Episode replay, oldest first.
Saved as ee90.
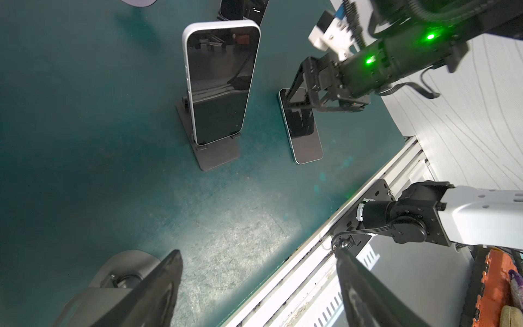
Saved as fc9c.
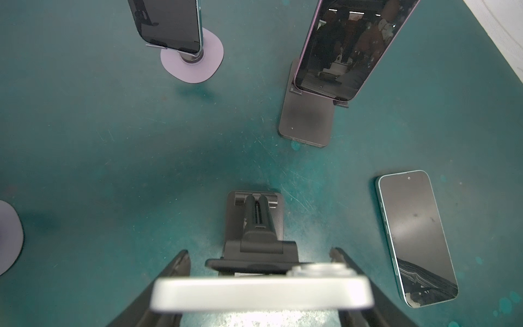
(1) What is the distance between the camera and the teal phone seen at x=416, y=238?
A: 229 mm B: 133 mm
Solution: A
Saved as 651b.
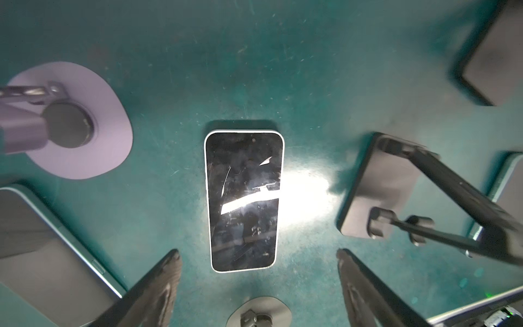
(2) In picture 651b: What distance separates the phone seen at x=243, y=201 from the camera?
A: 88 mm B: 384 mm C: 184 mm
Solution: C
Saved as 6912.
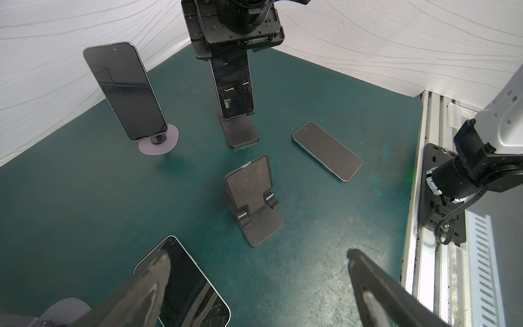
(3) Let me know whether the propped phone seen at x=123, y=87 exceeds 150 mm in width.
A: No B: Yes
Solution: A
